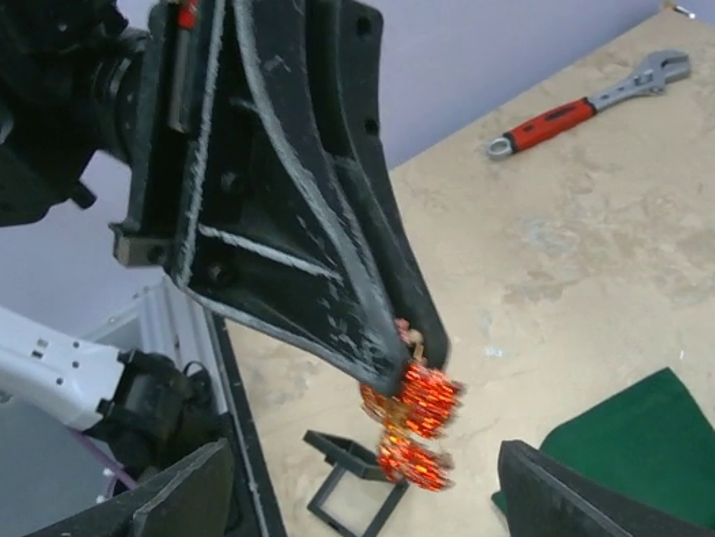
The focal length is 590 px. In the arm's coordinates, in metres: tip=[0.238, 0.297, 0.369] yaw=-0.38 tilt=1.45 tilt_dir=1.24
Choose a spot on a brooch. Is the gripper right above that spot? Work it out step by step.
Brooch: at (413, 419)
Going straight down, the gripper lands at: (390, 478)
Gap right in the picture ≈ 0.010 m
Gap up in the picture ≈ 0.009 m
Picture right, in the arm's axes = (cos(yaw), sin(yaw)) = (cos(-0.38), sin(-0.38)) = (0.929, -0.371)
Picture up, in the arm's axes = (-sin(yaw), cos(yaw)) = (0.371, 0.929)
Move = gap right × picture right + gap up × picture up = 0.010 × (0.929, -0.371) + 0.009 × (0.371, 0.929) = (0.013, 0.005) m
Target = tip + move = (0.238, 0.297) + (0.013, 0.005) = (0.251, 0.302) m
Length of the move = √(0.013² + 0.005²) = 0.014 m
Lined up (within 0.02 m)? 0.014 < 0.02, so yes
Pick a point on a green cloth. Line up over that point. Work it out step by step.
Green cloth: at (658, 460)
Going straight down, the gripper lands at: (390, 478)
Gap right in the picture ≈ 0.106 m
Gap up in the picture ≈ 0.129 m
Picture right, in the arm's axes = (cos(yaw), sin(yaw)) = (cos(-0.38), sin(-0.38)) = (0.929, -0.371)
Picture up, in the arm's axes = (-sin(yaw), cos(yaw)) = (0.371, 0.929)
Move = gap right × picture right + gap up × picture up = 0.106 × (0.929, -0.371) + 0.129 × (0.371, 0.929) = (0.146, 0.081) m
Target = tip + move = (0.238, 0.297) + (0.146, 0.081) = (0.384, 0.378) m
Length of the move = √(0.146² + 0.081²) = 0.167 m
Lined up already (within 0.02 m)? 0.167 ≥ 0.02, so no
